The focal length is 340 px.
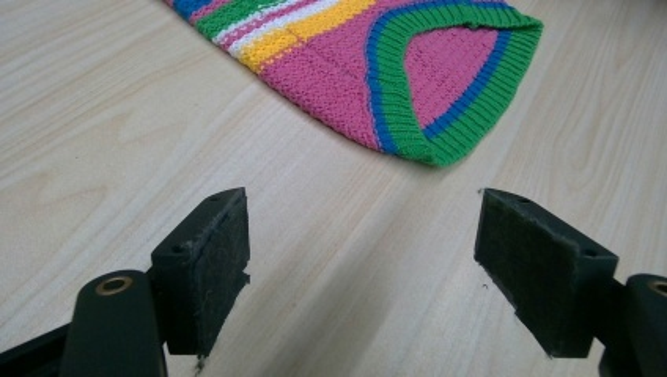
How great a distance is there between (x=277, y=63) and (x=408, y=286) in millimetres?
123

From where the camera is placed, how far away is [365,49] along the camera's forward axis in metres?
0.186

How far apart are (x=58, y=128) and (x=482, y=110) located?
7.91 inches

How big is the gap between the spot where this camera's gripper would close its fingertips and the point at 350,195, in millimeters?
39

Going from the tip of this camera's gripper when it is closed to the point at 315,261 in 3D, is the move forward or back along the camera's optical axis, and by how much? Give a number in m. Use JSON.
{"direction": "forward", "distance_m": 0.023}

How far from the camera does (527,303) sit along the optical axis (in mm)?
80

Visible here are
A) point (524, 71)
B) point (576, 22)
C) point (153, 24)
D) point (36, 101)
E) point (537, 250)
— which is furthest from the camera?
point (576, 22)

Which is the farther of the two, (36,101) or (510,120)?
(510,120)

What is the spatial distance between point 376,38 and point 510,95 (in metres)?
0.082

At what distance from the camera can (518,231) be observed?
83mm

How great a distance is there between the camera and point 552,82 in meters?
0.207

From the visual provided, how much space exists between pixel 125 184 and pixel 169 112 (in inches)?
1.54

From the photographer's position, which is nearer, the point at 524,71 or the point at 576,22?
the point at 524,71

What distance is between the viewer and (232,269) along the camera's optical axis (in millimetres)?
85

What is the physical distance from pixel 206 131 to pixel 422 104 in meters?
0.109

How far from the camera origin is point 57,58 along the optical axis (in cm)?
15.9

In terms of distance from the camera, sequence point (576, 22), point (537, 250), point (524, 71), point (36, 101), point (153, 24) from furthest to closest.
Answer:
point (576, 22) → point (524, 71) → point (153, 24) → point (36, 101) → point (537, 250)

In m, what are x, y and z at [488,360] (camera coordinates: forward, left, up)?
(0.130, -0.059, -0.066)

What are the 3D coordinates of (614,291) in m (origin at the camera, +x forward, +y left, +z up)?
(0.066, -0.054, -0.020)

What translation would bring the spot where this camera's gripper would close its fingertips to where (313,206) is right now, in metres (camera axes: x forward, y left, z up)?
(0.033, 0.018, 0.000)

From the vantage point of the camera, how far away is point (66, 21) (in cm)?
16.9

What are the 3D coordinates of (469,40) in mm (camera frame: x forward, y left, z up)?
(210, -84, 92)

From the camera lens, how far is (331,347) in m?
0.123

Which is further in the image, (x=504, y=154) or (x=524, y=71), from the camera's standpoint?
(x=524, y=71)

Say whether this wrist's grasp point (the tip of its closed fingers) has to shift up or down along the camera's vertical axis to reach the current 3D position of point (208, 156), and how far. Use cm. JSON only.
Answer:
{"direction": "up", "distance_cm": 2.2}

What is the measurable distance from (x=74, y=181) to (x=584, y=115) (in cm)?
26.1

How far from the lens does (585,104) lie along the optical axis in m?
0.203
